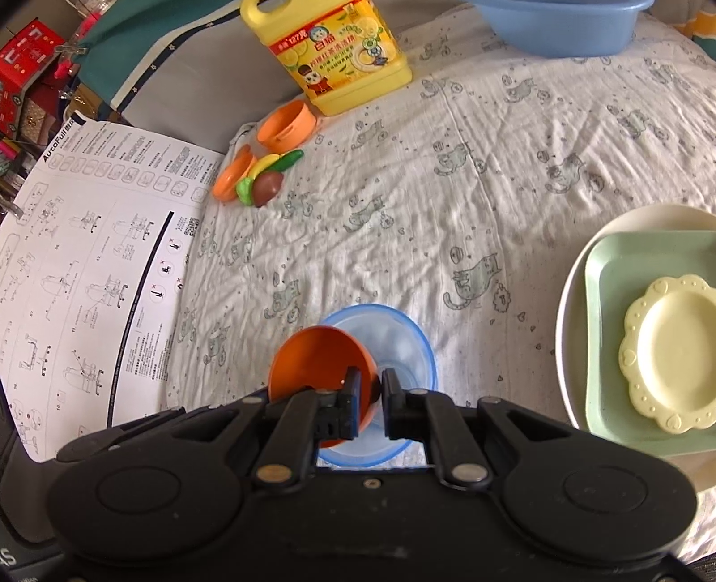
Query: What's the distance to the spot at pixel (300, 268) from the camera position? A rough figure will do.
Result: The camera is 33 cm from the spot at pixel (300, 268).
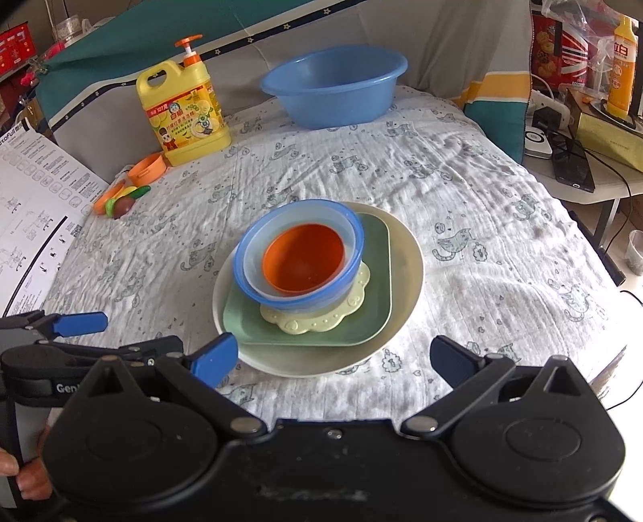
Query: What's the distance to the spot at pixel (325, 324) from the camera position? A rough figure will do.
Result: The camera is 23 cm from the spot at pixel (325, 324).
